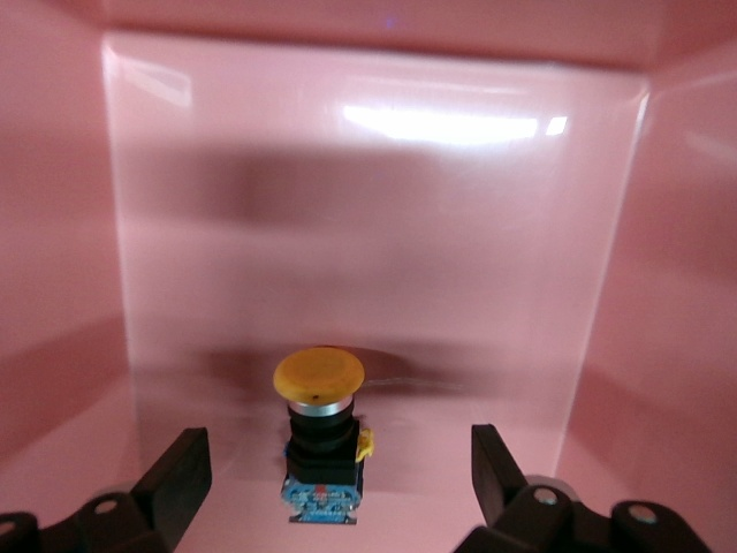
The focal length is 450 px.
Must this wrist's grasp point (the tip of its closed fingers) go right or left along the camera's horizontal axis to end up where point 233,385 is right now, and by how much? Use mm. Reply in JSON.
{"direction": "left", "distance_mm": 58}

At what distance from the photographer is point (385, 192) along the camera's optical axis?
0.19 metres

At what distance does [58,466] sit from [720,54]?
27.8cm

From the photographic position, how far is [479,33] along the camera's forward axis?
5.67 inches

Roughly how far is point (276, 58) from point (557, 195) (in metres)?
0.13

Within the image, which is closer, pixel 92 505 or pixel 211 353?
pixel 92 505

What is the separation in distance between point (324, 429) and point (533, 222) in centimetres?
13.0

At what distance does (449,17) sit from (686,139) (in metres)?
0.09

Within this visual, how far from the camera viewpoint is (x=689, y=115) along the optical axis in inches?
6.04

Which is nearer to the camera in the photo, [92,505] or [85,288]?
[92,505]

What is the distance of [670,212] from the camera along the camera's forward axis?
0.523 ft

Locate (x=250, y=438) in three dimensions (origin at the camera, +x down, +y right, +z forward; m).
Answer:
(0.083, -0.063, 0.230)

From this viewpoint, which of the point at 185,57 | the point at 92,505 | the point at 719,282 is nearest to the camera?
the point at 92,505

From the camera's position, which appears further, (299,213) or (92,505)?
(299,213)

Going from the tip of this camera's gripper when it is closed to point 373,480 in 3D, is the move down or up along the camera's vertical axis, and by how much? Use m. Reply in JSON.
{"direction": "down", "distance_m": 0.048}

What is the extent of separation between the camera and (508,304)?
0.20 m

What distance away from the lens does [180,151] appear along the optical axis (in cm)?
18.9

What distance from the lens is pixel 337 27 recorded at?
0.15 meters

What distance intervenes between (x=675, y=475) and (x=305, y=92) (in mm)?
196

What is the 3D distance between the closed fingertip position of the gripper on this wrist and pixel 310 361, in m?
0.05

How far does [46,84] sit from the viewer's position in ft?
0.50

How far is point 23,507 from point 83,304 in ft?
0.25

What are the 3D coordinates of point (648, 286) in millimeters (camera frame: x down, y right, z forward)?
(3, 106, 168)

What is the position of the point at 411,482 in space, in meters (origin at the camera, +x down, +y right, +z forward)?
(0.108, 0.021, 0.235)

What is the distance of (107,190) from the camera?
7.39 inches

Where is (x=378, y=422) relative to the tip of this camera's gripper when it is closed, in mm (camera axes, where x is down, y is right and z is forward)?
(13, 14, 61)

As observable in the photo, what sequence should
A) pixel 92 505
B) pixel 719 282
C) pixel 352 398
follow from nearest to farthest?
pixel 92 505 → pixel 719 282 → pixel 352 398
